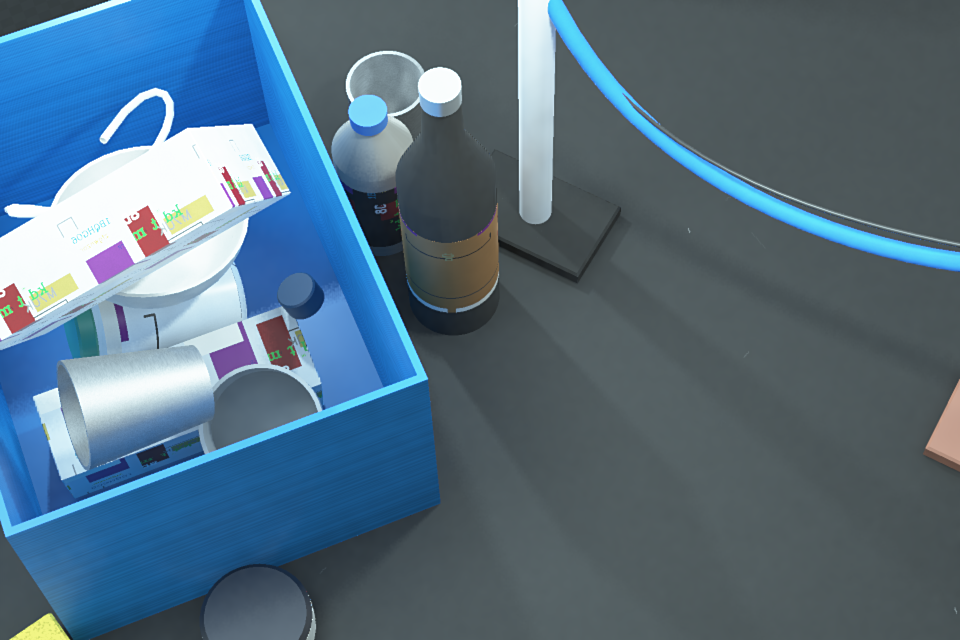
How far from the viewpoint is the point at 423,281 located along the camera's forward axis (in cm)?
147.2

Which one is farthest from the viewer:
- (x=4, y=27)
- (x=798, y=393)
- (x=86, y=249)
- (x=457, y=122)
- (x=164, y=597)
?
(x=4, y=27)

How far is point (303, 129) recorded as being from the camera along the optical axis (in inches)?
55.40

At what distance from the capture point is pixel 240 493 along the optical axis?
1310 millimetres

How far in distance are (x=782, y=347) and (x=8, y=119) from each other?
2.155 feet

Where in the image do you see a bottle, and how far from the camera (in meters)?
(372, 170), 1.469 meters

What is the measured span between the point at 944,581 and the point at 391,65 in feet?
2.037

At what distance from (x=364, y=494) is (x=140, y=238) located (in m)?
0.305

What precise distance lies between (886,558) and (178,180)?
24.82 inches

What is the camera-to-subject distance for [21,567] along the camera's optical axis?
1.450 meters

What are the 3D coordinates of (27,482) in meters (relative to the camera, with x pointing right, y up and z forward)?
(-0.352, -0.126, 1.442)

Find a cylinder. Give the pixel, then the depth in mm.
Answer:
(300, 295), 1438 mm

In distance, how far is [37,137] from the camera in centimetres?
153.1

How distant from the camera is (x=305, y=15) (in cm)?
170.0

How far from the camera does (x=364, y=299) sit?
4.660 ft

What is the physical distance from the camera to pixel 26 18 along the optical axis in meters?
1.989

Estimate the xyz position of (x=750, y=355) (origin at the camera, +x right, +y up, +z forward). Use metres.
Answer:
(0.222, -0.029, 1.524)

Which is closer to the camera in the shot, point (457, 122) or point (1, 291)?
point (1, 291)

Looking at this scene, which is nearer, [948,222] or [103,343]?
[103,343]
